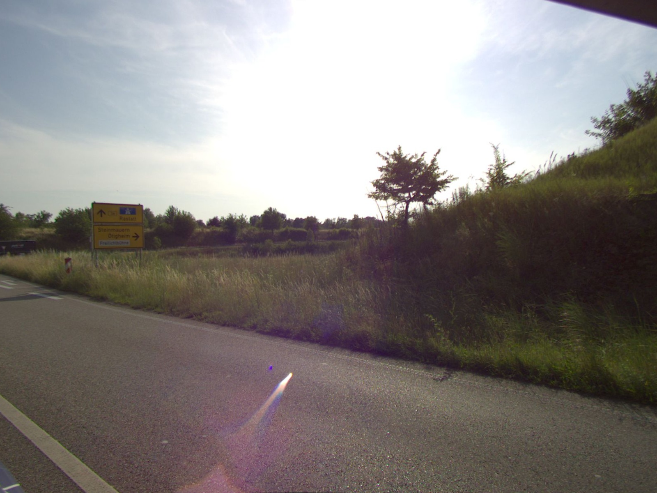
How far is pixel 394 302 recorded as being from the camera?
26.7 ft

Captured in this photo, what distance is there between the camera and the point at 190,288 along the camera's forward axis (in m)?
11.3

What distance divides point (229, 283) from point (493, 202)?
7.79 metres

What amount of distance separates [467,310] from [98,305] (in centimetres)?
955

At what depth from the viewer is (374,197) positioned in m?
14.5

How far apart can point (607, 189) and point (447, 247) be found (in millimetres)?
3602

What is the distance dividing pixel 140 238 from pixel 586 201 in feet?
58.0

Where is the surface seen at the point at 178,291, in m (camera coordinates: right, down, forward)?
(-4.30, 1.26, 11.44)

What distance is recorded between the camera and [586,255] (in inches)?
327

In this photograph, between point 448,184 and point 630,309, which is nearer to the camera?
point 630,309

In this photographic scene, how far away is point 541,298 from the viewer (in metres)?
7.88

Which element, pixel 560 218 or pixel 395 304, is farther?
pixel 560 218

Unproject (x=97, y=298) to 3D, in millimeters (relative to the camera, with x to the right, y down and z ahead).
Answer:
(-7641, 1652, 13086)

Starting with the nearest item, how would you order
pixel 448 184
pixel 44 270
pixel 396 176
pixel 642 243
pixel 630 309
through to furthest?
pixel 630 309 < pixel 642 243 < pixel 396 176 < pixel 448 184 < pixel 44 270

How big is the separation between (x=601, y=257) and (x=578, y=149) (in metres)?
8.41

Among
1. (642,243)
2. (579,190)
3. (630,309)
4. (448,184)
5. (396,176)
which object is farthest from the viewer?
(448,184)

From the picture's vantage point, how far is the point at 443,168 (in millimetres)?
14057

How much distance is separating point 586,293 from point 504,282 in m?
1.35

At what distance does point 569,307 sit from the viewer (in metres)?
6.70

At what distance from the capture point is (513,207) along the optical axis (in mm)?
10313

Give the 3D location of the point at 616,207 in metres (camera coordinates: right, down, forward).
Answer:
(6.01, -0.79, 8.95)

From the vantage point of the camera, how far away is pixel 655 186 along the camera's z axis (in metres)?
9.67
